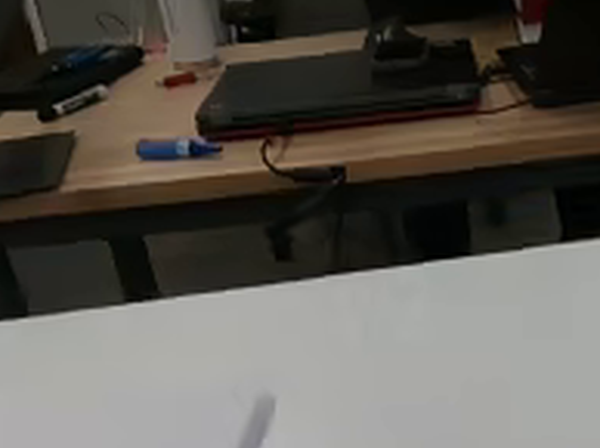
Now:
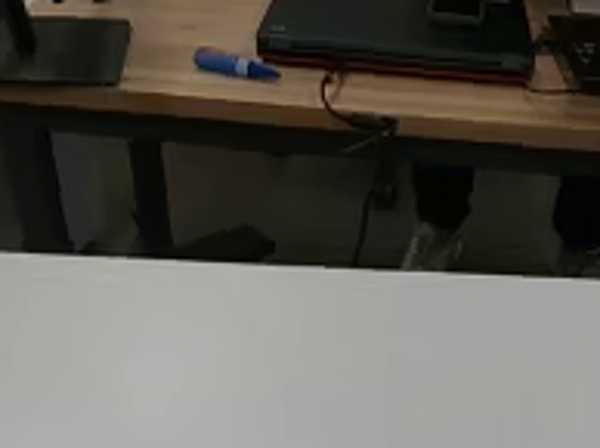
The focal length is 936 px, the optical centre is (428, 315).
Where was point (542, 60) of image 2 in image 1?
[493, 88]
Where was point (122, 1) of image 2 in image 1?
[70, 118]
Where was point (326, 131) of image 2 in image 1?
[276, 193]
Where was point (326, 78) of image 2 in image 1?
[267, 141]
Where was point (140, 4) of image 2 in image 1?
[88, 117]
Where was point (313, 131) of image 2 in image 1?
[265, 196]
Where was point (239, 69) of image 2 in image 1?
[180, 150]
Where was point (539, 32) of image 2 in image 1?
[487, 64]
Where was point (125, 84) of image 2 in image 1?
[66, 187]
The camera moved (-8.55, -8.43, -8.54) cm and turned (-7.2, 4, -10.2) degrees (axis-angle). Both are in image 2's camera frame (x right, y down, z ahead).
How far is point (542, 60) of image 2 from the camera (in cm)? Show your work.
Match in image 1: (493, 88)
Lens distortion: small
With the camera's turn undone = (493, 88) rotated by (7.2, -4, 10.2) degrees = (480, -29)
Shift in y = -29 − 60 = -89 px
Pixels from centre = -29 − 315 = -344 px
Depth = (focal length × move down − pixels from centre × move ahead) ÷ shift = (936 × (-8.43) − (-344) × (-8.54)) ÷ (-89) = (-7890.48 − 2937.76) ÷ (-89) = -10828.24 ÷ (-89) = 121.7 cm
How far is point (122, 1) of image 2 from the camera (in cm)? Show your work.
Match in image 1: (70, 118)
Lens distortion: small
With the camera's turn undone = (70, 118) rotated by (7.2, -4, 10.2) degrees = (32, -88)
Shift in x = 32 − 122 = -90 px
Pixels from centre = 32 − 428 = -396 px
Depth = (focal length × move right − pixels from centre × move ahead) ÷ shift = (936 × (-8.55) − (-396) × (-8.54)) ÷ (-90) = (-8002.8 − 3381.84) ÷ (-90) = -11384.64 ÷ (-90) = 126.5 cm
